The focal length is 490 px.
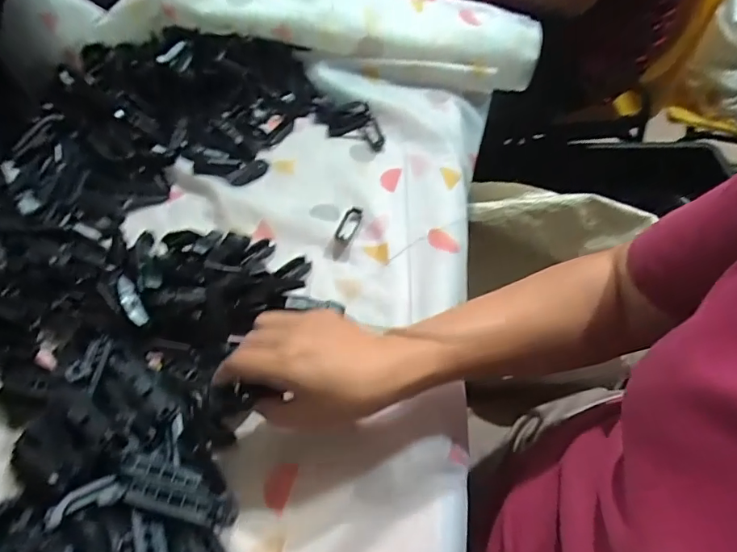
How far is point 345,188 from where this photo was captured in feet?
1.77

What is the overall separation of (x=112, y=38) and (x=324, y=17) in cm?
27.1

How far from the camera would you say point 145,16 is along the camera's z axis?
595 mm

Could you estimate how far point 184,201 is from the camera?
0.53 metres

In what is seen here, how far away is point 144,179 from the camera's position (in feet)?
1.78

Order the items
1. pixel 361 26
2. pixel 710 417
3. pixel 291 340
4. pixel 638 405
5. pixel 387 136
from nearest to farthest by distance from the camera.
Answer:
pixel 710 417, pixel 638 405, pixel 291 340, pixel 387 136, pixel 361 26

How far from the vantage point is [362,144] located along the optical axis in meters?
0.58

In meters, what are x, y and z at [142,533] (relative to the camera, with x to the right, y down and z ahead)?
(-0.150, 0.171, 0.315)

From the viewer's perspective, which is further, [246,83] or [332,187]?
[246,83]

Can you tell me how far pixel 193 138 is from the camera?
56.5cm

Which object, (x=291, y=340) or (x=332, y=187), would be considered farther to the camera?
(x=332, y=187)

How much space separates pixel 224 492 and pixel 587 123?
0.93 meters

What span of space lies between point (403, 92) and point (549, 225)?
0.836 ft

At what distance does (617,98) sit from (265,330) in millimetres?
879

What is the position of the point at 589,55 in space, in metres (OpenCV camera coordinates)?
(0.363, -0.363, 0.826)

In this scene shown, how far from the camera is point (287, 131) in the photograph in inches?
23.68

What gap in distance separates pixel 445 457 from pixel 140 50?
2.016 ft

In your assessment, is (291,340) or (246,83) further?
(246,83)

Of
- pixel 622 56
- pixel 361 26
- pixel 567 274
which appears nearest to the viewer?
pixel 567 274

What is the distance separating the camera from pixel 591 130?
39.05 inches

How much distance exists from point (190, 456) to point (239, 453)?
3.7 centimetres

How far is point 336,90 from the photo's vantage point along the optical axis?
2.025 feet

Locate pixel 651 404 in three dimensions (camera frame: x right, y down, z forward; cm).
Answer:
(13.7, 6.3, 24.1)
